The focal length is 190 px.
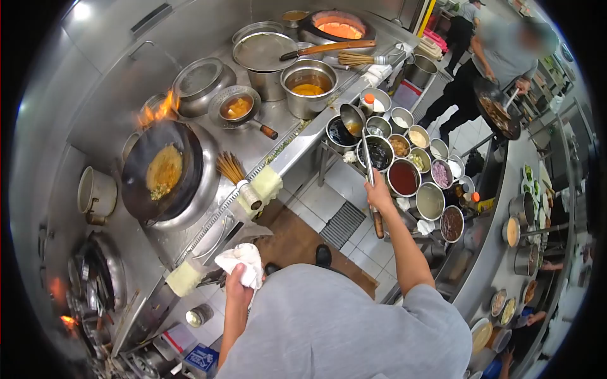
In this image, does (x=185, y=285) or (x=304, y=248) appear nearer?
(x=185, y=285)

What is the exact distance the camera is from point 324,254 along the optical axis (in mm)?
1462

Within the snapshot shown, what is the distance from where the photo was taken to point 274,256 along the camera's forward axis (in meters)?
1.48

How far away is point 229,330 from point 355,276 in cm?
129.9

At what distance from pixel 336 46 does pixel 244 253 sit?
0.83 meters

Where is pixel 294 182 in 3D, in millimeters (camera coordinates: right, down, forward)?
(-82, -53, 1331)

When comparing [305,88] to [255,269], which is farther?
[305,88]

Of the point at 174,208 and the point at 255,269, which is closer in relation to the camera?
the point at 255,269

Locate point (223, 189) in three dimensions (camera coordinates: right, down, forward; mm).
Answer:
(-372, 0, 813)

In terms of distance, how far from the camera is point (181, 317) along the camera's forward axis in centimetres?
133.7

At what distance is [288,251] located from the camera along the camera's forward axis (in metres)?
1.49

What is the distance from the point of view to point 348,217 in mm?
1583

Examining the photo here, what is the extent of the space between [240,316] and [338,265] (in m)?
1.17

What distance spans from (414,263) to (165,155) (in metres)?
1.03

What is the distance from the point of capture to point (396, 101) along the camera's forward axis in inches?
71.15

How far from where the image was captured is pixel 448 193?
669 mm

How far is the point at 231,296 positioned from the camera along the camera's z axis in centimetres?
37.1

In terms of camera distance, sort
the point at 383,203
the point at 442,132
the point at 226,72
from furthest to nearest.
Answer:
the point at 442,132
the point at 226,72
the point at 383,203

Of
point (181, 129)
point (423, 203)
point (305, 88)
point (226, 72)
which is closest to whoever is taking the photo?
point (181, 129)

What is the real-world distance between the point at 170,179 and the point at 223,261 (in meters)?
0.55

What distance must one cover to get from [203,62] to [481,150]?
3045 millimetres

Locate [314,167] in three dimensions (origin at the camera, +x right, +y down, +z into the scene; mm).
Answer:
(52, -152, 1293)

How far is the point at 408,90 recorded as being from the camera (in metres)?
1.57
